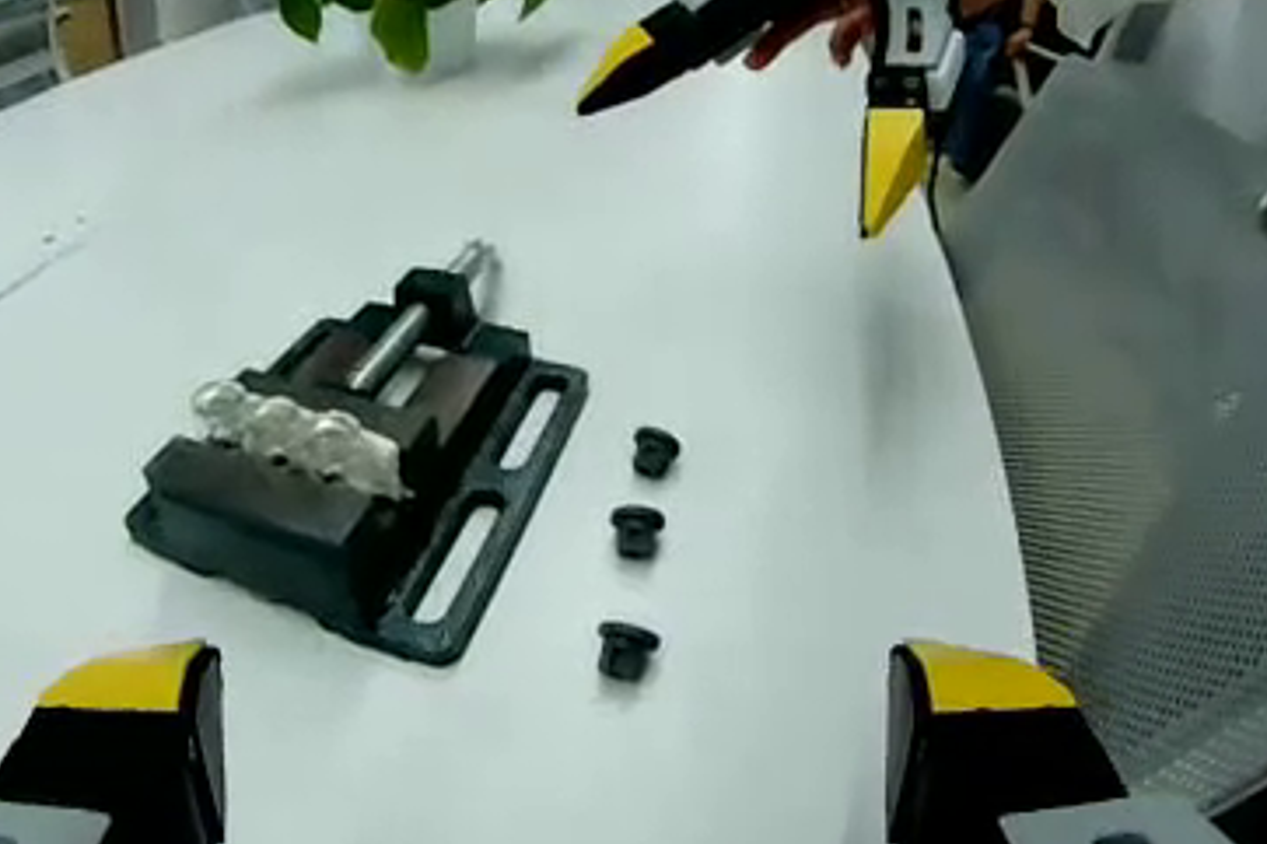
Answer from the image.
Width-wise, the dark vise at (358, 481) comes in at 11.5 cm.
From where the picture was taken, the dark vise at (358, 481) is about 22.1 cm away.
